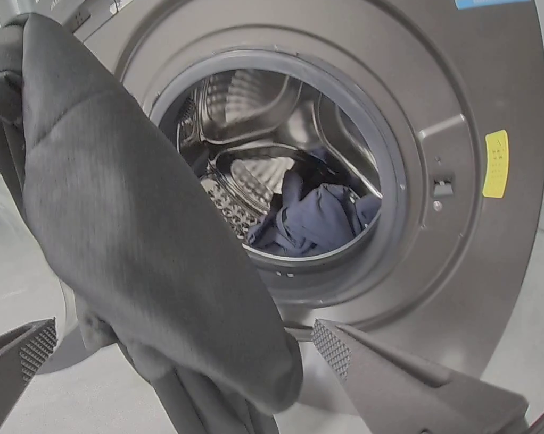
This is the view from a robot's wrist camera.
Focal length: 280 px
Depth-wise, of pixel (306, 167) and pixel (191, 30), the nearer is pixel (191, 30).
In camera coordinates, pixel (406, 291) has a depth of 0.31 meters.
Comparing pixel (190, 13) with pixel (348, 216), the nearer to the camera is pixel (190, 13).
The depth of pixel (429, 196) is 0.25 meters.
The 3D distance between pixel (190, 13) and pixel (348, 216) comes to 0.38 meters.
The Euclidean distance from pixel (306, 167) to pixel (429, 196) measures 0.36 meters.
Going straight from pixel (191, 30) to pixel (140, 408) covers 0.75 meters.
